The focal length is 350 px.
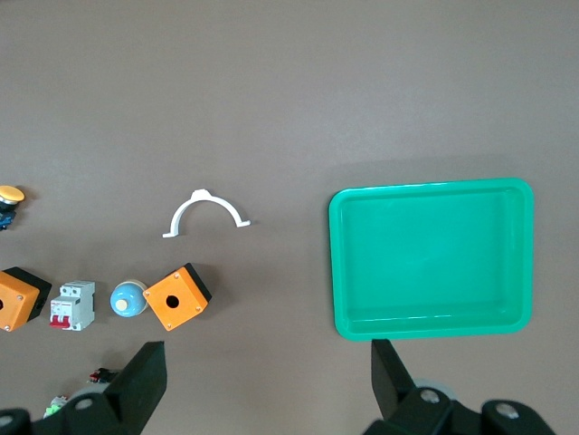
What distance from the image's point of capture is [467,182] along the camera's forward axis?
569 millimetres

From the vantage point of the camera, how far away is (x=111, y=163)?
60.6 centimetres

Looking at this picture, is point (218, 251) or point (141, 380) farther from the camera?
point (218, 251)

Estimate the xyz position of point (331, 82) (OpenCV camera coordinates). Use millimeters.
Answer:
(66, -226, 578)

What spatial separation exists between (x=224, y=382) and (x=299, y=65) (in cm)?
58.0

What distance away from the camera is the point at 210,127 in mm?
593

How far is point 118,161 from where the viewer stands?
0.60 meters

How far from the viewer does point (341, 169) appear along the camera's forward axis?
0.59 m

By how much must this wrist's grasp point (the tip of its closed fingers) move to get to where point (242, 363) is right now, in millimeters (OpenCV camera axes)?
(-81, 208, 481)

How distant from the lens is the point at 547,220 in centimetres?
59.3

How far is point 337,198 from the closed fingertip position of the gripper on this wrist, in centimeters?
43.4

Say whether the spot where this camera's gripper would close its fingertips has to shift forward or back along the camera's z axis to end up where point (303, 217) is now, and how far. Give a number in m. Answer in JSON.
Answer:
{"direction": "forward", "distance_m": 0.444}

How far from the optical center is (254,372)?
0.65 meters

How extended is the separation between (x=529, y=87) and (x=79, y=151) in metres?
0.77

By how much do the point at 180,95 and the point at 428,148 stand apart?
0.43m

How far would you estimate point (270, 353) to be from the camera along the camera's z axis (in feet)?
2.10

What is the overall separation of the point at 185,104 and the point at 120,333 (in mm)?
432

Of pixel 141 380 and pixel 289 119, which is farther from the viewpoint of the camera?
pixel 289 119

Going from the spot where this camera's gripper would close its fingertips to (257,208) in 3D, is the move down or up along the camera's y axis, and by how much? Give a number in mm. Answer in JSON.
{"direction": "up", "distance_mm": 77}

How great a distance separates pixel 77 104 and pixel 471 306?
0.77 m

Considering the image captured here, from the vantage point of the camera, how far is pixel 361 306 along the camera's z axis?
2.045ft

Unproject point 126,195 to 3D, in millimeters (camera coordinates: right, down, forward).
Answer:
(-291, -41, 612)

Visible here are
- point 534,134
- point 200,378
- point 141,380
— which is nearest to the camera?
point 141,380

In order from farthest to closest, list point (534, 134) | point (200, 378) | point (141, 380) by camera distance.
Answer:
point (200, 378), point (534, 134), point (141, 380)

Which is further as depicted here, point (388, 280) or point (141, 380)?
point (388, 280)

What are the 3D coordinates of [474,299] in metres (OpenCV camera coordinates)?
(0.323, 0.142, 0.615)

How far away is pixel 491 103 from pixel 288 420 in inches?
26.30
